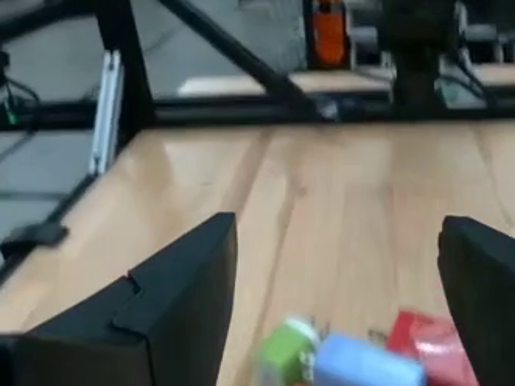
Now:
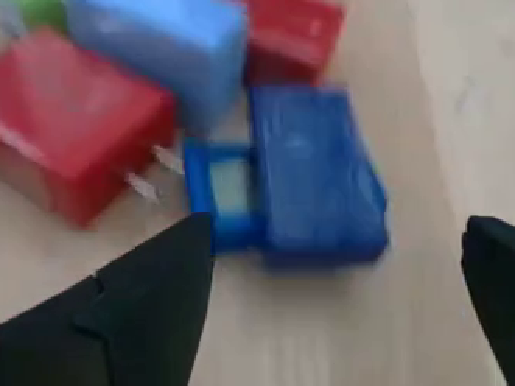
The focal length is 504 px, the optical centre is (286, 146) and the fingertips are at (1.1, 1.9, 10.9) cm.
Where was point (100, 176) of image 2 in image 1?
out of view
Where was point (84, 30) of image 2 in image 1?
out of view
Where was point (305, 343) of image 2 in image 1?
out of view
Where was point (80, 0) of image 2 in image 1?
[320, 373]
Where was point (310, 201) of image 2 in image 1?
out of view
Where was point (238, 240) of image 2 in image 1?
out of view
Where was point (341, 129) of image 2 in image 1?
out of view
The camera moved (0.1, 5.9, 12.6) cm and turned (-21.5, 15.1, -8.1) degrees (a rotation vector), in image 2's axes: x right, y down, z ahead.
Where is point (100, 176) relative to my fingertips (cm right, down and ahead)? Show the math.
In image 1: out of view, so can't triangulate
Estimated depth ≈ 14.7 cm
Right of the camera = (x - centre x) × depth / focal length = (100 - 286) × 14.7 / 504 = -5.4 cm
Down from the camera = (y - centre y) × depth / focal length = (176 - 146) × 14.7 / 504 = 0.9 cm
From the fingertips = (right, down, depth) - fingertips = (-5.4, 0.9, 14.7) - (1.1, 1.9, 10.9) = (-6.5, -1.0, 3.8) cm
Between the fingers? no
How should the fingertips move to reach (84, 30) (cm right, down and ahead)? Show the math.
In image 1: out of view, so can't triangulate
Estimated depth ≈ 17.1 cm
Right of the camera = (x - centre x) × depth / focal length = (84 - 286) × 17.1 / 504 = -6.9 cm
Down from the camera = (y - centre y) × depth / focal length = (30 - 146) × 17.1 / 504 = -3.9 cm
From the fingertips = (right, down, depth) - fingertips = (-6.9, -3.9, 17.1) - (1.1, 1.9, 10.9) = (-8.0, -5.8, 6.2) cm
Between the fingers? no
